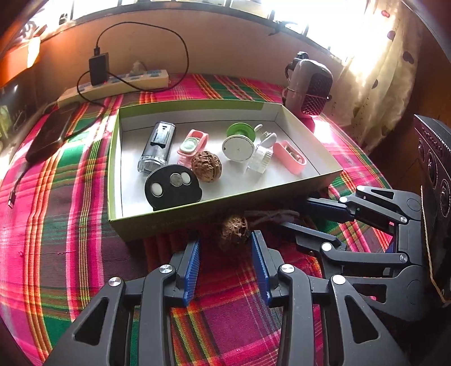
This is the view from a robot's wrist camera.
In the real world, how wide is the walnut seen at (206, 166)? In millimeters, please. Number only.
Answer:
26
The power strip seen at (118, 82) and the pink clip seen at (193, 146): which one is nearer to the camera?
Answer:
pink clip
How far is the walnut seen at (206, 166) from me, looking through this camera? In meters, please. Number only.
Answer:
0.145
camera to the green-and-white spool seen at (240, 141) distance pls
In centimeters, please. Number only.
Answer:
16.6
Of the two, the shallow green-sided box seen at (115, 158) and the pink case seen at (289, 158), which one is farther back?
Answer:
pink case
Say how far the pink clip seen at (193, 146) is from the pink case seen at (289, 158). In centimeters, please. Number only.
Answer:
11.2
